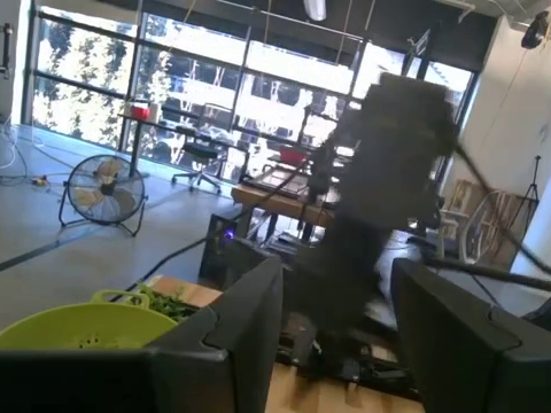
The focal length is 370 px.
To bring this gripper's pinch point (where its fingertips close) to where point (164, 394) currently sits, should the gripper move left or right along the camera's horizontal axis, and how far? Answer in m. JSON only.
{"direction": "left", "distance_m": 0.031}

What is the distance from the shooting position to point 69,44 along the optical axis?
484.3 cm

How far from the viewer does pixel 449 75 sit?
4.040 metres

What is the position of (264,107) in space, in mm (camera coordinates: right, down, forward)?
(-121, -1216, 4590)

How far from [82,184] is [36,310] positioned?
1391mm

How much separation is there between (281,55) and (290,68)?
18.2 cm

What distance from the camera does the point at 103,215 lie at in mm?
3198

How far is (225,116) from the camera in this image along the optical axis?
4686 millimetres

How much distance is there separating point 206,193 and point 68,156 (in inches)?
65.90

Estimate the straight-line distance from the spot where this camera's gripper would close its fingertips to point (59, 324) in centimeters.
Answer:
32.9

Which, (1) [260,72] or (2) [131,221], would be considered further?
(1) [260,72]

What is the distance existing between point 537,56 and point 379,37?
1.682 meters

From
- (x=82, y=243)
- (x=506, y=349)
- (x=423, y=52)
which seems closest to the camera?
(x=506, y=349)

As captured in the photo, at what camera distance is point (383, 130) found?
216 mm

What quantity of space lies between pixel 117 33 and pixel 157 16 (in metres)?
0.547

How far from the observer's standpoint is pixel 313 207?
6.284ft

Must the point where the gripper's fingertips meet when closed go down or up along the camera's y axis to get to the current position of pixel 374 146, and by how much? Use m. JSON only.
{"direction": "up", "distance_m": 0.056}

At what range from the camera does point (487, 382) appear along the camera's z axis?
57 millimetres

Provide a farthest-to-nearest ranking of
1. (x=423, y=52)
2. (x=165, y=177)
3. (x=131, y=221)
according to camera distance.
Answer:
(x=165, y=177) > (x=131, y=221) > (x=423, y=52)

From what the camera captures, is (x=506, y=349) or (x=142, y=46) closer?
(x=506, y=349)

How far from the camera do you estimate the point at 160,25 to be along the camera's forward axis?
464.8 centimetres

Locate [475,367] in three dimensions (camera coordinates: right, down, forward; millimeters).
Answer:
(35, 28, 61)

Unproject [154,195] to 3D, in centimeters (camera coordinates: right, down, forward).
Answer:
(-138.7, -12.7, 444.1)

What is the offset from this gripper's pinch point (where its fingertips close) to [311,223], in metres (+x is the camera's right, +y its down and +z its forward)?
(0.168, 0.064, 1.778)

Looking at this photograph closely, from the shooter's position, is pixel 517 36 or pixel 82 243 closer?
pixel 82 243

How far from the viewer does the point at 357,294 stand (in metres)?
0.228

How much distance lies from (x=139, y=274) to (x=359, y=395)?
7.529ft
